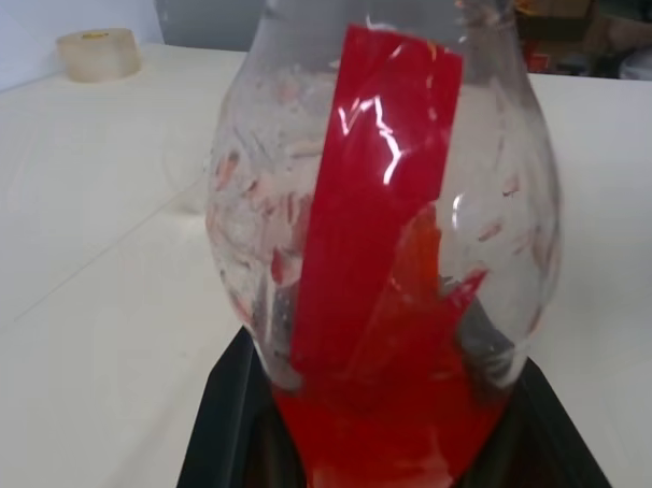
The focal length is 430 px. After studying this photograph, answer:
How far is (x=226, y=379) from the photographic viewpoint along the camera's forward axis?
65 millimetres

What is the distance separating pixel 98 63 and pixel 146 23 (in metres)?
0.226

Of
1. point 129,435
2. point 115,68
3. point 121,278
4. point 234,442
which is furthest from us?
point 115,68

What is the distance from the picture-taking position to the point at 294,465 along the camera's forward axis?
6.7 centimetres

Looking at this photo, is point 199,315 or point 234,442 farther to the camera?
point 199,315

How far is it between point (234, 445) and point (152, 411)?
14.9 cm

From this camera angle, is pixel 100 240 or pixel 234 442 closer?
pixel 234 442

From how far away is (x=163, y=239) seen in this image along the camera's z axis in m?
0.285

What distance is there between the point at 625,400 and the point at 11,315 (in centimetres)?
31.1

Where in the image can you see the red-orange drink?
(383, 438)

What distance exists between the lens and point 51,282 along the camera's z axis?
0.830 ft

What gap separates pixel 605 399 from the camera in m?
0.185

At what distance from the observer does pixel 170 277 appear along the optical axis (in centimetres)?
25.4

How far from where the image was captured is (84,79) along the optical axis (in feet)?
1.937

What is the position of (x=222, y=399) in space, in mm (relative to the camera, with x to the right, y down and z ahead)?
(-15, 23, 62)

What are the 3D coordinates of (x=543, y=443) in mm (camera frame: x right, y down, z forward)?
(32, 29, 62)

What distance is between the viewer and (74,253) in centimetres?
27.4

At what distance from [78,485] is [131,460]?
0.020 metres
